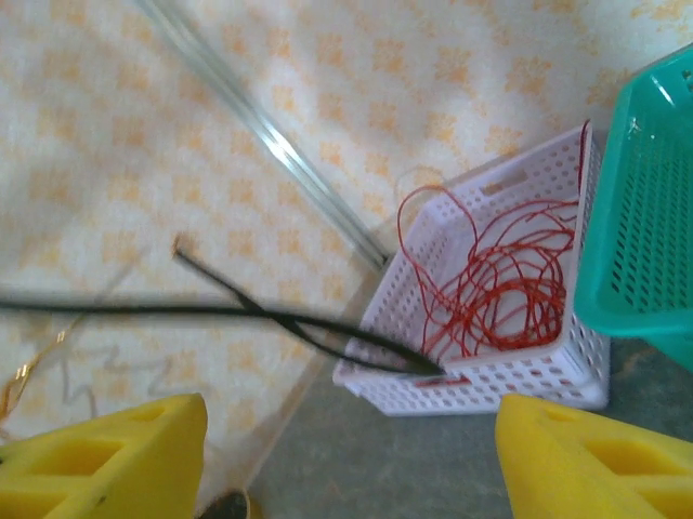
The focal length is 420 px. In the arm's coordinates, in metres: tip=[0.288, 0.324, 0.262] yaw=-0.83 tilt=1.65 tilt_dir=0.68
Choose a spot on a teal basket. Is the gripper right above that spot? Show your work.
Teal basket: pixel (633, 292)
Going straight down, the gripper lands: below the picture
Gap right in the picture ≈ 0.109 m
Gap up in the picture ≈ 0.184 m
Picture right, in the arm's axes = (cos(yaw), sin(yaw)) = (cos(-0.83), sin(-0.83)) = (0.675, -0.738)
Picture up, in the arm's axes = (-sin(yaw), cos(yaw)) = (0.738, 0.675)
Move = gap right × picture right + gap up × picture up = 0.109 × (0.675, -0.738) + 0.184 × (0.738, 0.675) = (0.209, 0.044) m
New position = tip + move = (0.288, 0.324) + (0.209, 0.044) = (0.497, 0.368) m
Distance to move = √(0.209² + 0.044²) = 0.214 m
Lined up (within 0.02 m)? 0.214 ≥ 0.02, so no
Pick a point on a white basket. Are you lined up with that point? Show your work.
White basket: pixel (566, 372)
Going straight down, the gripper lands: below the picture
Gap right in the picture ≈ 0.041 m
Gap up in the picture ≈ 0.174 m
Picture right, in the arm's axes = (cos(yaw), sin(yaw)) = (cos(-0.83), sin(-0.83)) = (0.675, -0.738)
Picture up, in the arm's axes = (-sin(yaw), cos(yaw)) = (0.738, 0.675)
Move = gap right × picture right + gap up × picture up = 0.041 × (0.675, -0.738) + 0.174 × (0.738, 0.675) = (0.156, 0.087) m
New position = tip + move = (0.288, 0.324) + (0.156, 0.087) = (0.444, 0.411) m
Distance to move = √(0.156² + 0.087²) = 0.179 m
Lined up (within 0.02 m)? 0.179 ≥ 0.02, so no
